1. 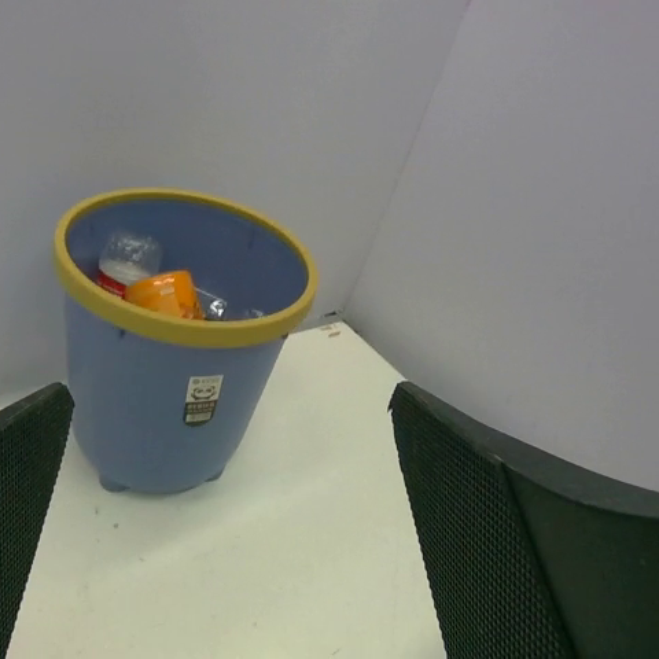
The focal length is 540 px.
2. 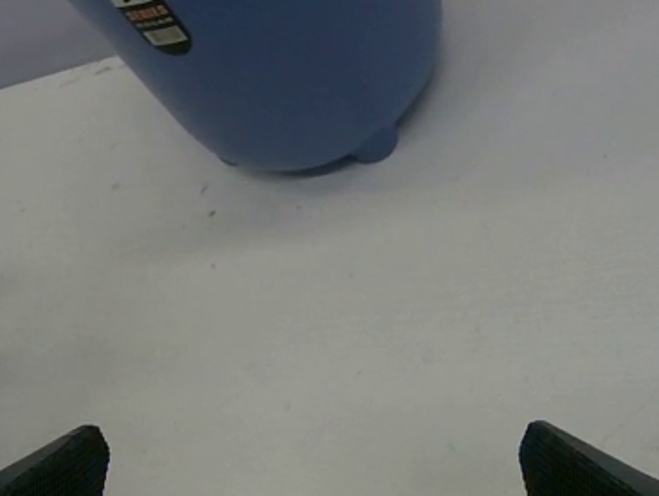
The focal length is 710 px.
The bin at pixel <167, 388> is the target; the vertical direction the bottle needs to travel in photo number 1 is down.
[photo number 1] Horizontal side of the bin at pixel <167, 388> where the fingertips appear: right
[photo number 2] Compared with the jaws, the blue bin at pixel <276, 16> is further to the left in the image.
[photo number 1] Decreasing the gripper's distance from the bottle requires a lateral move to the left.
